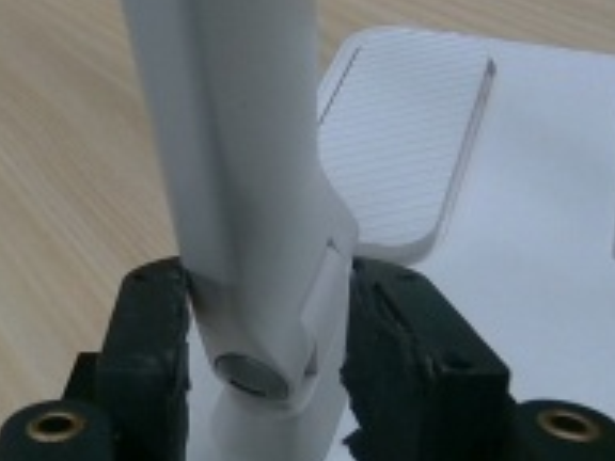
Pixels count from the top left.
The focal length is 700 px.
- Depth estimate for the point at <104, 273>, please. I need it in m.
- 0.187 m
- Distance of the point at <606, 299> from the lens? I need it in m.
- 0.172 m
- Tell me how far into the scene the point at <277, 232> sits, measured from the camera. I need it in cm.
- 8.4 cm
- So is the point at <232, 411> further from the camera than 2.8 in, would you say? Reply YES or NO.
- YES
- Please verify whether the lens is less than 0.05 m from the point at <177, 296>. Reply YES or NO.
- NO
